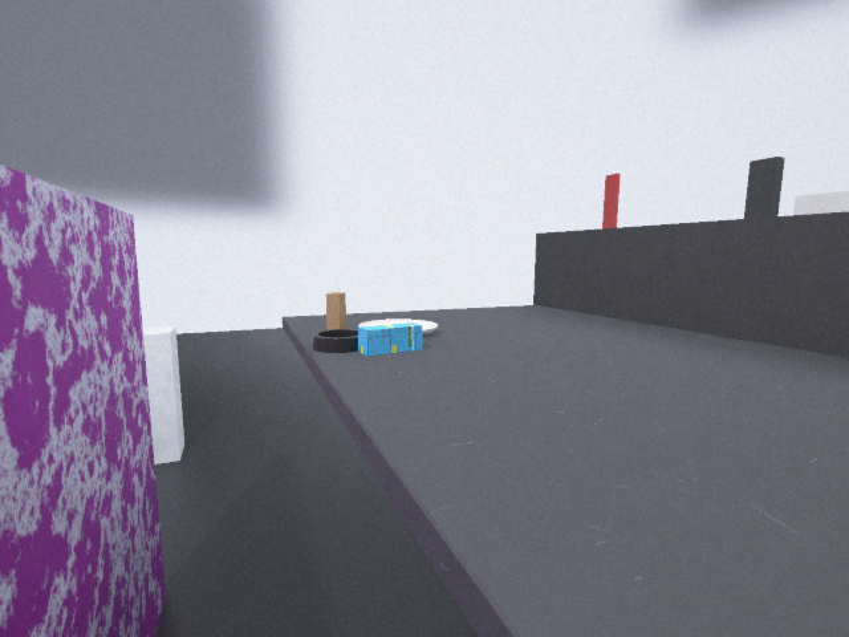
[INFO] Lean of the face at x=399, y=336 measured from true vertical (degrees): 0°
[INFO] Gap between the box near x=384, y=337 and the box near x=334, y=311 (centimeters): 15.0 centimeters
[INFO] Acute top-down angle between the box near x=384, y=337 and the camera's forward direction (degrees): 58°
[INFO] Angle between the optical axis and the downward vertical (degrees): 82°
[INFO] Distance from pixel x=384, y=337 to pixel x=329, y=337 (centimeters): 9.3 centimeters
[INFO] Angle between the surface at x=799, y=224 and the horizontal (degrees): 90°
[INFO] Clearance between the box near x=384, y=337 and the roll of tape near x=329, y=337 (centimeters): 0.9 centimeters
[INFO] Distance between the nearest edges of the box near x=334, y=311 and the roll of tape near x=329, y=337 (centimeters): 5.3 centimeters
